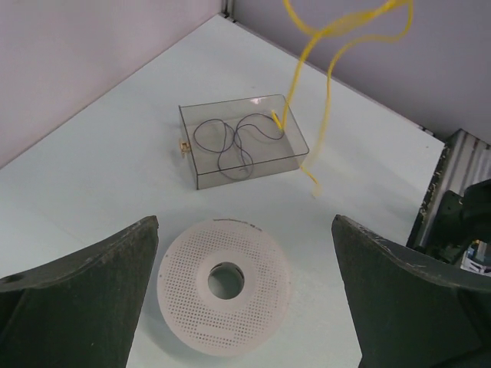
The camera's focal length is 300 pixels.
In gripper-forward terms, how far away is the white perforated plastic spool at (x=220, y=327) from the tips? 1.2 inches
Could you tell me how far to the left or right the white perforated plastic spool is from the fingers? Left by 1.4 inches
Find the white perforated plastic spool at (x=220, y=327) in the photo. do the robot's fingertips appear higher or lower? Higher
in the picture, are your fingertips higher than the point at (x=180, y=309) Yes
